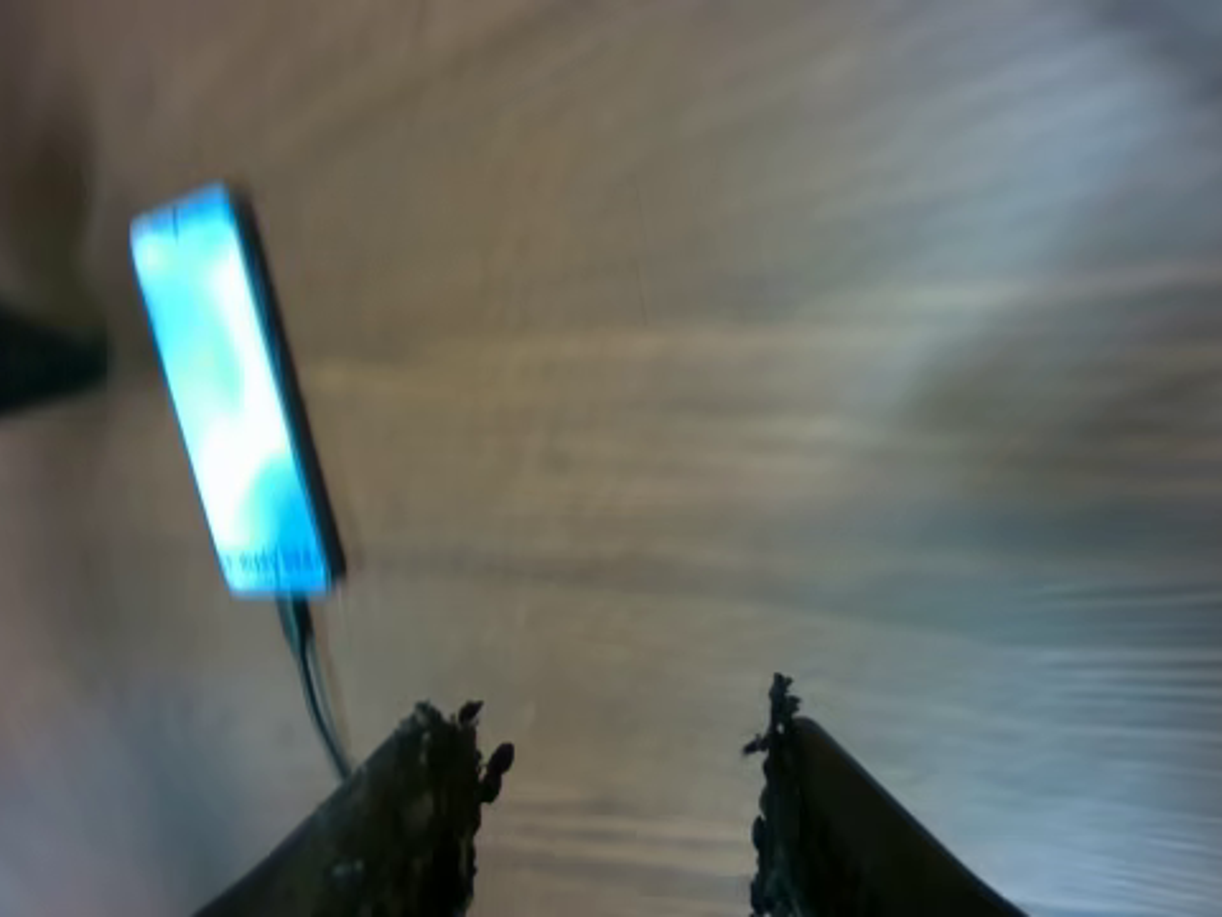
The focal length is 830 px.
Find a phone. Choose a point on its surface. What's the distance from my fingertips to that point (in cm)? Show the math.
Where the fingertips would meet: pixel (627, 758), depth: about 9.5 cm
Phone: pixel (197, 253), depth: about 31.9 cm
Ahead = object depth - fingertip depth = 31.9 - 9.5 = 22.4 cm
Right of the fingertips: about -16.8 cm
Down from the fingertips: about -11.3 cm
Total distance = sqrt(ahead^2 + right^2 + down^2) = sqrt(22.4^2 + (-16.8)^2 + (-11.3)^2) = 30.2 cm
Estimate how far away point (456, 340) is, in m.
0.278
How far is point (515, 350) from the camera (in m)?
0.267
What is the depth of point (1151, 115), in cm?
17.1
